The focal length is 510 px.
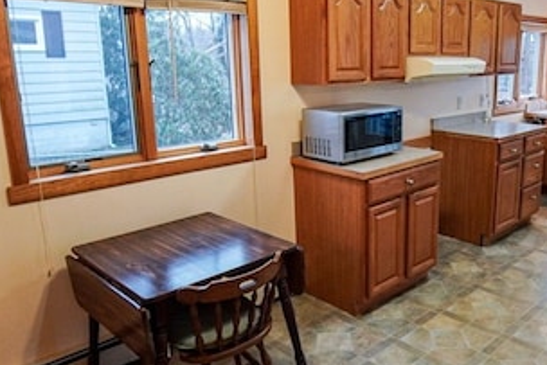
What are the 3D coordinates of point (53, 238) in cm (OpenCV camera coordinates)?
(-97, 25, 259)

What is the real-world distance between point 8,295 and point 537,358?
2.56 meters

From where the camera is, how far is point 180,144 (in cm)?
300

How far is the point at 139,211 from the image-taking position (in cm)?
280

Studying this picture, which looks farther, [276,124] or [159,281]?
[276,124]

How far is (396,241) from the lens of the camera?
3.16 meters

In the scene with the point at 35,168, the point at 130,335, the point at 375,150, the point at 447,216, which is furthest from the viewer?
the point at 447,216

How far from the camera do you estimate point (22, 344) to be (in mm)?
2593

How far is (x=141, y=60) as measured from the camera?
8.94ft

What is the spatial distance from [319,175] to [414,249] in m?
0.81

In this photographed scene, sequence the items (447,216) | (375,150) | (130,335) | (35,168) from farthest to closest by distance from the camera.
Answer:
(447,216)
(375,150)
(35,168)
(130,335)

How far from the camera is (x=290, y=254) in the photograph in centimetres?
236

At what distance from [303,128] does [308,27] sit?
25.1 inches

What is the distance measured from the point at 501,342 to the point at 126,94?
2392 mm

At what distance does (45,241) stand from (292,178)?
4.67 ft

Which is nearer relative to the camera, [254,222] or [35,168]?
[35,168]

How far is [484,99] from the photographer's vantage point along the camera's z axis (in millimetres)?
4686

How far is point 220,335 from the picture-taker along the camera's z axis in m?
2.10

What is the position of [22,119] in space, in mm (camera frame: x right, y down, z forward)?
(-1031, -273, 2429)

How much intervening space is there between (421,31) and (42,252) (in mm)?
2616

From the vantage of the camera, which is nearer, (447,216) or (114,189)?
(114,189)

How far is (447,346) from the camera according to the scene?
2719mm

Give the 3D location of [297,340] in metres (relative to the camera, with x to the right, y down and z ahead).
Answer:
(0.13, 0.73, 2.42)
